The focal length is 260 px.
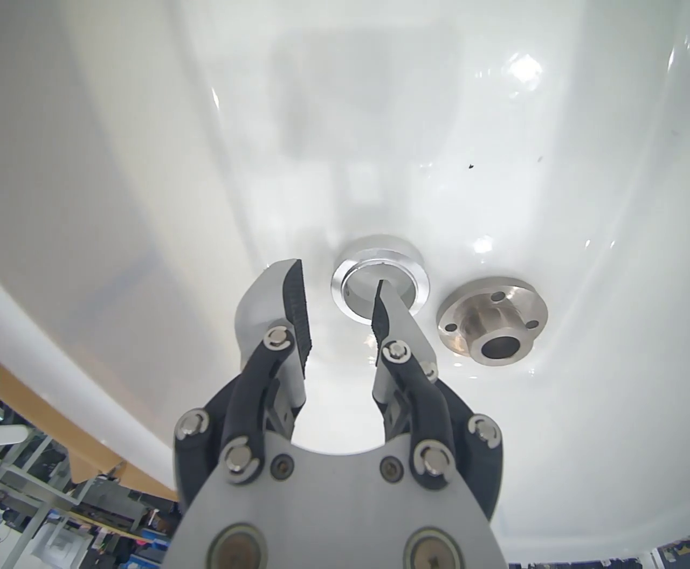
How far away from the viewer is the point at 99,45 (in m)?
0.092

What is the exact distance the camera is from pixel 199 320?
18.5cm

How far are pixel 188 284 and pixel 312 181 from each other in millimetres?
109

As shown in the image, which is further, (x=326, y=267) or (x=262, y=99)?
(x=326, y=267)

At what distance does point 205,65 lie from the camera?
94 mm

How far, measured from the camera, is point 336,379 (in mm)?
206

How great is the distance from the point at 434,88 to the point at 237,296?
0.481ft

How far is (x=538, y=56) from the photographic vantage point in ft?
0.258

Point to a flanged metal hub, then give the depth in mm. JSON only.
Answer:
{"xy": [475, 318], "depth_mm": 132}

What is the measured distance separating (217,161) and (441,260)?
0.385 ft

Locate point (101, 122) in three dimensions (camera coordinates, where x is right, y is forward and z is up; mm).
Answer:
(-110, 111, 77)

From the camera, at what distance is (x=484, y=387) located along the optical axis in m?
0.188

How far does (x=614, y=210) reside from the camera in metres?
0.104

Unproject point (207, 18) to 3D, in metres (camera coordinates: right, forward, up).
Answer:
(-0.047, 0.085, 0.097)

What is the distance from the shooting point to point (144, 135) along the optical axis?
0.113m

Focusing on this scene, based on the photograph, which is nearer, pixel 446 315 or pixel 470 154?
pixel 470 154

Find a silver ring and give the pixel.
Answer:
(378, 249)

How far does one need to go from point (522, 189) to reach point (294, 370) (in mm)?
117

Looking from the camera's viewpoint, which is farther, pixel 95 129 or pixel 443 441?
pixel 95 129
